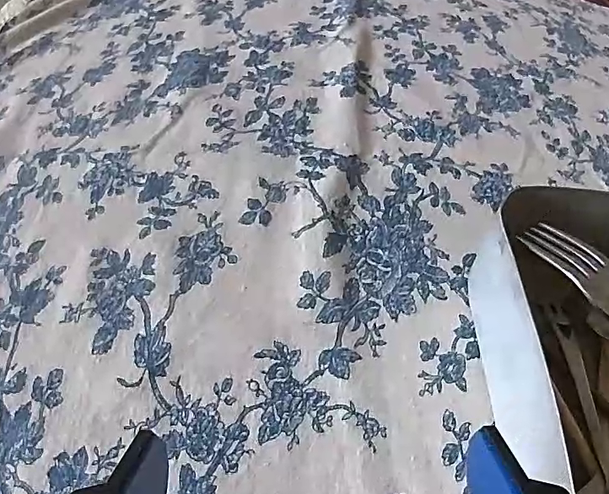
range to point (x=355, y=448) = 20 centimeters
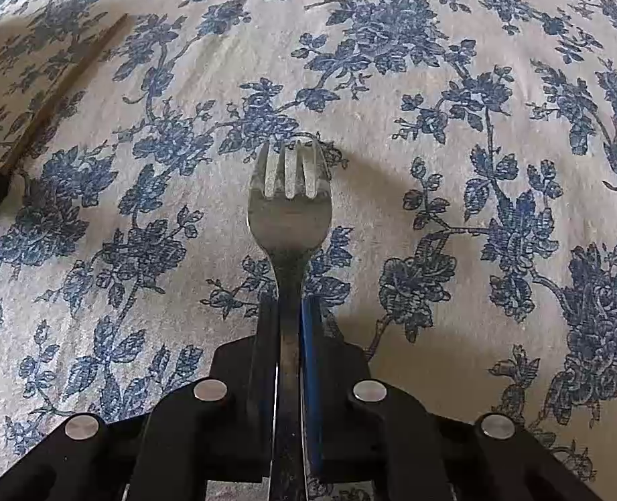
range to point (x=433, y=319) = 13 centimeters
